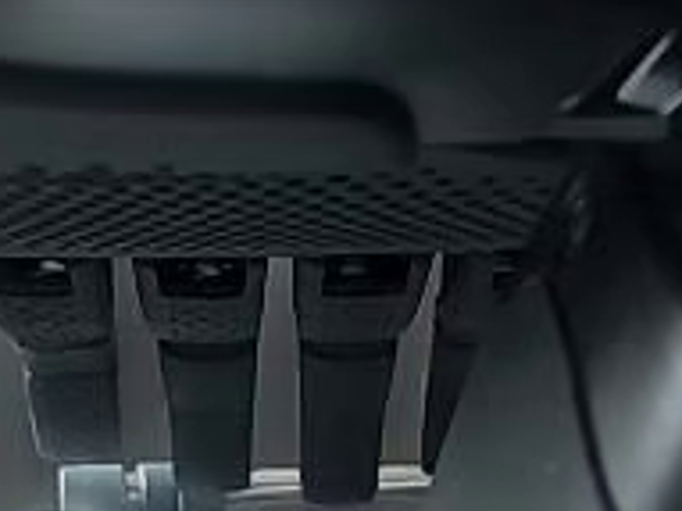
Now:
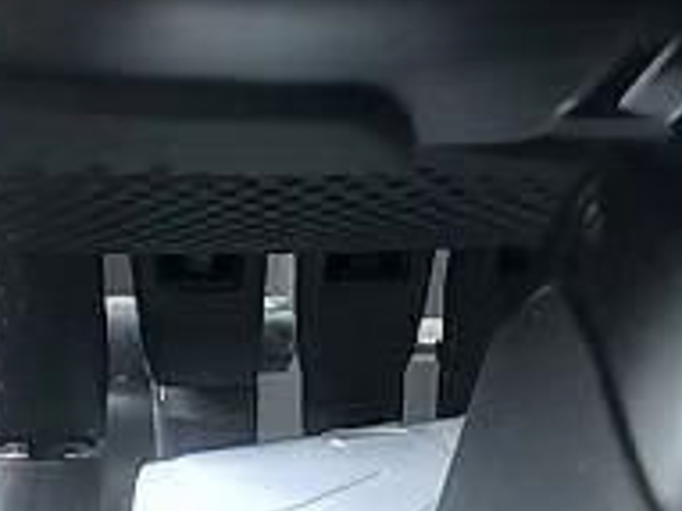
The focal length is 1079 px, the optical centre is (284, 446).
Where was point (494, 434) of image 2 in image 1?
on the gripper
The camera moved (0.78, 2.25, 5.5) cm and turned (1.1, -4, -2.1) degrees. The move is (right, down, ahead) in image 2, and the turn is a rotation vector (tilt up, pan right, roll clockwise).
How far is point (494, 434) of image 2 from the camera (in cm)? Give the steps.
In image 1: it moves with the camera, so can't triangulate
Estimated depth ≈ 6.9 cm
